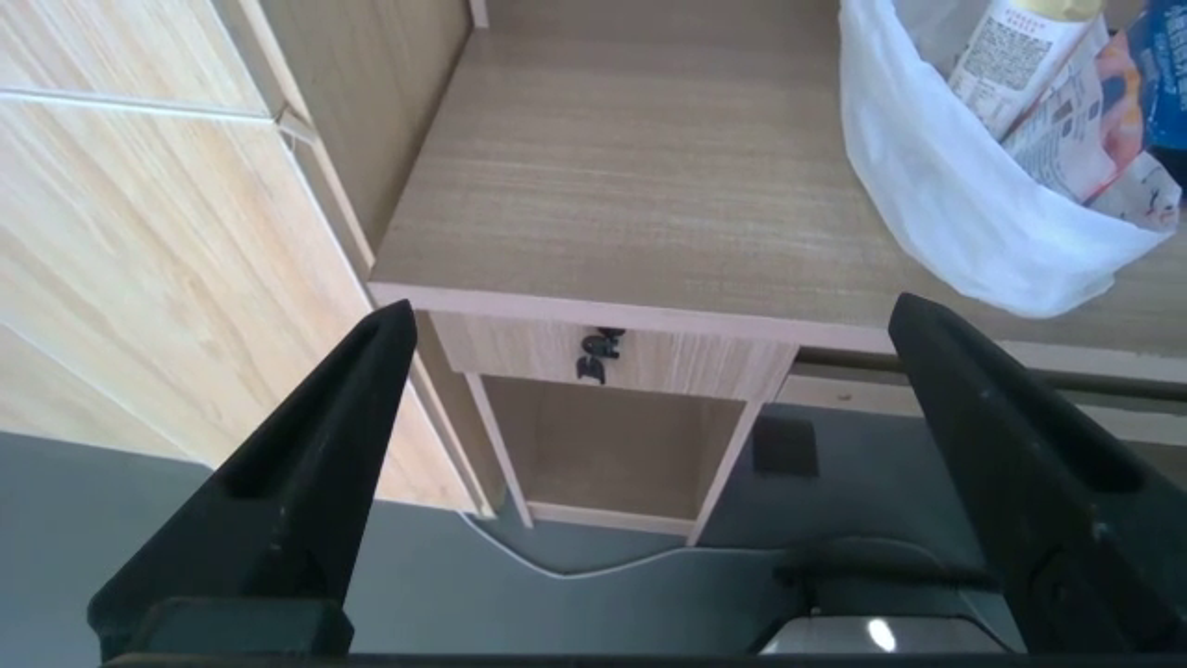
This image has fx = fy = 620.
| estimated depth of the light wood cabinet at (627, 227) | 461mm |
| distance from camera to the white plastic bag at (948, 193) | 384mm |
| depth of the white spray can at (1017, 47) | 419mm |
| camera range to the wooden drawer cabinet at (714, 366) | 506mm |
